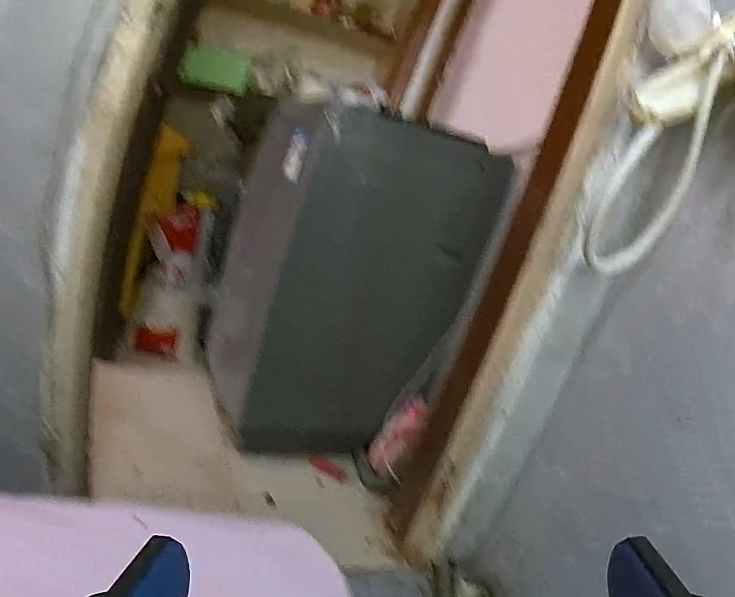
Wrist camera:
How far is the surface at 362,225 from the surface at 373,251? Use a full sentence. Taking depth into account, the surface at 362,225 and the surface at 373,251 are 67 mm apart.
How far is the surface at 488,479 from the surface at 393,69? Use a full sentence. Taking depth into account, the surface at 488,479 and the surface at 393,69 are 1556 mm apart.
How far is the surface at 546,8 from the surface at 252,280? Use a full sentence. Taking depth into account, the surface at 546,8 and the surface at 252,280 are 1130 mm apart.
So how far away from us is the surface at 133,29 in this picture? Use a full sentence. Looking through the camera, the surface at 133,29 is about 495 mm away.
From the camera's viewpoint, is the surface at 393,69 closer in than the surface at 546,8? no
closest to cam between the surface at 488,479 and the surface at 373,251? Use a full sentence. The surface at 488,479 and the surface at 373,251 differ in depth, and the closer of them is the surface at 488,479.
